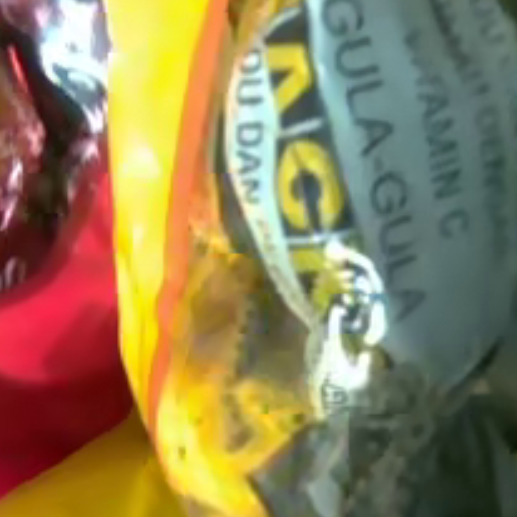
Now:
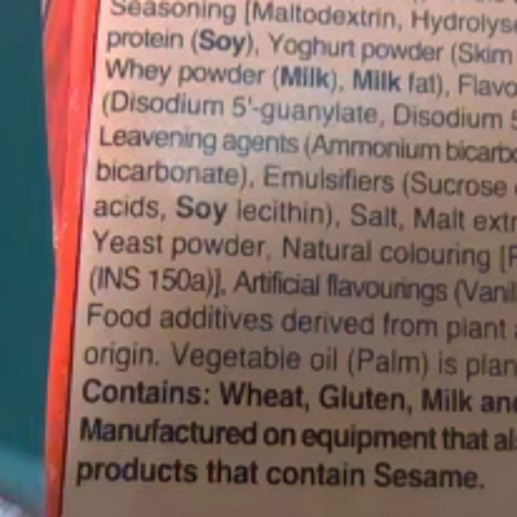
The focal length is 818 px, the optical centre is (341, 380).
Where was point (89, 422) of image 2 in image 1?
moved
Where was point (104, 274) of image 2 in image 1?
moved
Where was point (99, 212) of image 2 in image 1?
moved
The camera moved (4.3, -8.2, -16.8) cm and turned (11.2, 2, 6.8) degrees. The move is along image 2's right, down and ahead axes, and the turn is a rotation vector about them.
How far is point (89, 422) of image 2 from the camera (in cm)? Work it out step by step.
In image 1: it moved, so can't triangulate
Depth ≈ 6.3 cm
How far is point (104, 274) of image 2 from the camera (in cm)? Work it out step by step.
In image 1: it moved, so can't triangulate
Depth ≈ 6.5 cm
